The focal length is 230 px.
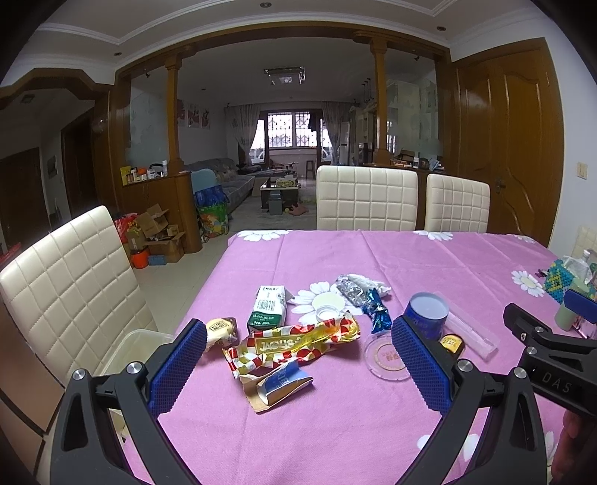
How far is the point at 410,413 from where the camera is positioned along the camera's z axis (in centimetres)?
20.1

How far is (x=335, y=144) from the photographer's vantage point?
16.815 feet

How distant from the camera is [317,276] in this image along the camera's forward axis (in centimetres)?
49.0

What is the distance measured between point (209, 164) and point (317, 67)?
2813 millimetres

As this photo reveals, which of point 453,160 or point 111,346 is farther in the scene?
point 453,160

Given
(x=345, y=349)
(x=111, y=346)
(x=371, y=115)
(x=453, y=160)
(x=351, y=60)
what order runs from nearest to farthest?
(x=345, y=349), (x=111, y=346), (x=453, y=160), (x=351, y=60), (x=371, y=115)

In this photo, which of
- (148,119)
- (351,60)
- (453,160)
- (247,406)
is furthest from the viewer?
(351,60)

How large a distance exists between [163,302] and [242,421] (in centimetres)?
168.0

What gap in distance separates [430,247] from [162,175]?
7.913 ft

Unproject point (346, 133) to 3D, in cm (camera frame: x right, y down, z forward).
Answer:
(119.5, -294.8, 500.7)

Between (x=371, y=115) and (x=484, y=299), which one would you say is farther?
(x=371, y=115)

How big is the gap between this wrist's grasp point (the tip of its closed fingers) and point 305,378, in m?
0.159

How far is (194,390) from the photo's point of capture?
0.239 meters

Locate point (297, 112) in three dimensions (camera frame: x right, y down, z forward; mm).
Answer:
(-6, -3464, 4904)

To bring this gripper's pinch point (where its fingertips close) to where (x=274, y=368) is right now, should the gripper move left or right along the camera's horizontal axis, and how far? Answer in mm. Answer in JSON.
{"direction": "left", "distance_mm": 31}

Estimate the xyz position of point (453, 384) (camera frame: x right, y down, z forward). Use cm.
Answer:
(5.5, 4.6, 5.7)

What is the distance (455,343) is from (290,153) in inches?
217.50

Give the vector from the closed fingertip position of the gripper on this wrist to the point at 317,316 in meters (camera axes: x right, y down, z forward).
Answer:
(0.032, 0.068, 0.236)

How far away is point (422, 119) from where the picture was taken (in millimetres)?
2076

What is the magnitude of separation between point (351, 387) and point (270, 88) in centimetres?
520.5

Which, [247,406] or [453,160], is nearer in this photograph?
[247,406]

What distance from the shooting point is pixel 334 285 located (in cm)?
45.6

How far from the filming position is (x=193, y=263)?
2.096 metres

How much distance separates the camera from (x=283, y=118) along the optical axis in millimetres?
4950

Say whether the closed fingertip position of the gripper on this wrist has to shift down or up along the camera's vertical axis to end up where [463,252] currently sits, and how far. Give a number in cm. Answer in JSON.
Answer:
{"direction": "up", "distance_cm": 3.7}

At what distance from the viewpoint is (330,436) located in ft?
0.624

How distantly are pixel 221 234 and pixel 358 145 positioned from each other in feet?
11.815
